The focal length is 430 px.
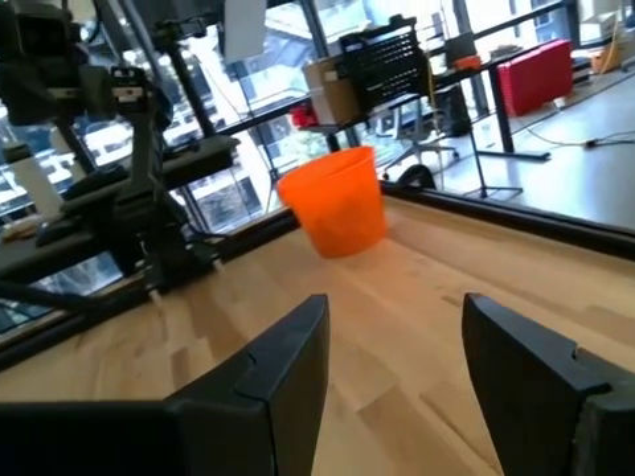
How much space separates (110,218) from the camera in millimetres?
1138

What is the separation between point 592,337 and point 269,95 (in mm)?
3739

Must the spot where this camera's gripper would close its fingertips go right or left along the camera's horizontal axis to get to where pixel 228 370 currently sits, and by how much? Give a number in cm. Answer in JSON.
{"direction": "left", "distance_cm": 3.6}

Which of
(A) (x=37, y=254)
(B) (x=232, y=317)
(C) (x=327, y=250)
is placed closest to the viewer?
(B) (x=232, y=317)

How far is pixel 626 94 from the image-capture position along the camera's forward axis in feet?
12.029

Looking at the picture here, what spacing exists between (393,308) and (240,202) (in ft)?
10.953

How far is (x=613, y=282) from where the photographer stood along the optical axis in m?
0.343

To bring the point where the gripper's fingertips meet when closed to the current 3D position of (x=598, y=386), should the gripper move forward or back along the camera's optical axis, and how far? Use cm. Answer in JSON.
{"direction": "back", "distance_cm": 5.0}

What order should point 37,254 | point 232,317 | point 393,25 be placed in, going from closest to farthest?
point 232,317, point 37,254, point 393,25

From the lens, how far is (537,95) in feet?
13.080

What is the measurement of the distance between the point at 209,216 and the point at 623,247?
11.397ft

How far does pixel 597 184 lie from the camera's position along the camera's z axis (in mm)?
2393

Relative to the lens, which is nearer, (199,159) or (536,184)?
(199,159)

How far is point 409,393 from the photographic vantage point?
1.060 feet

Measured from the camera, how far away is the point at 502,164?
324.2 cm

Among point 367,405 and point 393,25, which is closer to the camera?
point 367,405

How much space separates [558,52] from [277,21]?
8.818 feet

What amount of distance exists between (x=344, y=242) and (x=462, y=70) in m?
2.513

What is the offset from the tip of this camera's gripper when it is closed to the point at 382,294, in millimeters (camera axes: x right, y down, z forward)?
(51, 43, 363)

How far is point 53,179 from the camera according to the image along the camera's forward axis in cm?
161.8

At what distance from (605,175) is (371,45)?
161.7 centimetres

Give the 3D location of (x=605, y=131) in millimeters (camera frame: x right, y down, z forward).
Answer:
(2217, -823, 3081)

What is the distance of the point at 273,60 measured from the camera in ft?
12.152

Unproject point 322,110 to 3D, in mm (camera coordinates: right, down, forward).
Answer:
(34, -764, 2582)

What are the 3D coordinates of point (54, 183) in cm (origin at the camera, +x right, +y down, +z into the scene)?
(-92.3, -19.4, 161.2)

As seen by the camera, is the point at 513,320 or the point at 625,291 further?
the point at 625,291

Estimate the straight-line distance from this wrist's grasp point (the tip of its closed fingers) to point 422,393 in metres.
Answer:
0.240
